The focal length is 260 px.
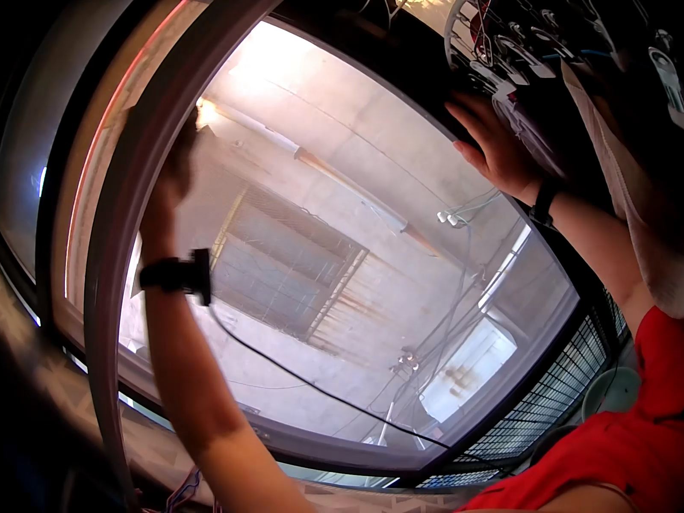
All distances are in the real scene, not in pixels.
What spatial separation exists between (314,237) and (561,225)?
1733 millimetres

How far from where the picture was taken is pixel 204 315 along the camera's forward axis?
5.706 feet

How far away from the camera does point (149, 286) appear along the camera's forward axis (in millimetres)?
230

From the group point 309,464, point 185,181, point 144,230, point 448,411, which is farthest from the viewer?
point 448,411

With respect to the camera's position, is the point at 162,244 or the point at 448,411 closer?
the point at 162,244

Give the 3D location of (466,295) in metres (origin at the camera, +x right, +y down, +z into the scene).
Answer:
(1.030, 0.321, 2.002)

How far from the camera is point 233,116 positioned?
57.52 inches

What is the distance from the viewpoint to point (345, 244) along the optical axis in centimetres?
193.8

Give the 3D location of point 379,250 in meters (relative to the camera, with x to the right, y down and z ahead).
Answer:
(0.284, -0.047, 1.979)

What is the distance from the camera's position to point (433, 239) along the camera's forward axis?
195.8 cm

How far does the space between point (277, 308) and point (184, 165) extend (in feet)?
6.040

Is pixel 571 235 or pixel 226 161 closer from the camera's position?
pixel 571 235

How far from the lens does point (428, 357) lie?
2.088 m

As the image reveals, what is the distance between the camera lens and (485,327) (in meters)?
2.244

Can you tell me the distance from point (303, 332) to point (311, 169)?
128.1 cm

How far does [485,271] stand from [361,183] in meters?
1.282

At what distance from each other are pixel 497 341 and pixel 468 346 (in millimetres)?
313

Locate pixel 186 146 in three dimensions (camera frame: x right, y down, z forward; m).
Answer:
(-0.198, -0.140, 0.270)

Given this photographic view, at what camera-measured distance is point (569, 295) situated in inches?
20.30

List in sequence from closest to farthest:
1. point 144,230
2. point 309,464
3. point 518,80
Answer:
point 518,80, point 144,230, point 309,464

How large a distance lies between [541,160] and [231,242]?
6.294ft

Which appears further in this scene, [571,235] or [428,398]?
[428,398]

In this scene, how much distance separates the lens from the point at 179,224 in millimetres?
1957
